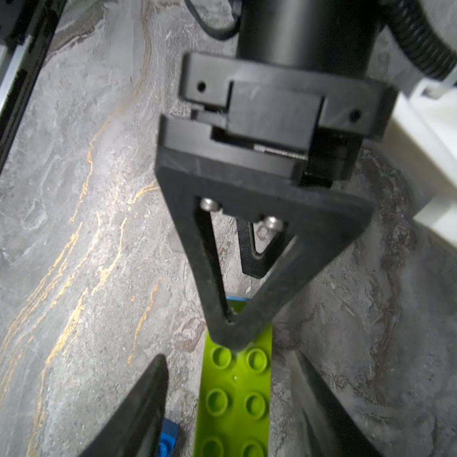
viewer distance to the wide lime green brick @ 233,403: 4 inches
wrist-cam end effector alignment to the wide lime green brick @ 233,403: left by 0 inches, down by 1 inch
